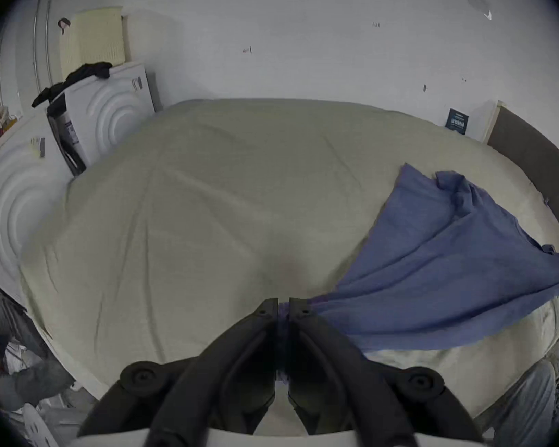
Operator: What's the depth of pixel 412,124 in this frame? Roughly is fine. Tell me briefly.
Robot: Somewhere near 25 inches.
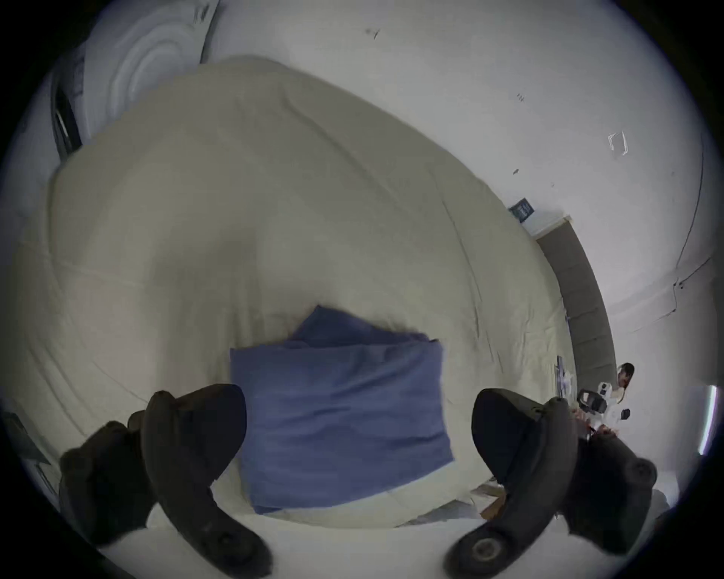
Operator: What's the depth of pixel 277,281 in this frame? Roughly is fine. Tell me briefly.
Robot: Somewhere near 8 inches.
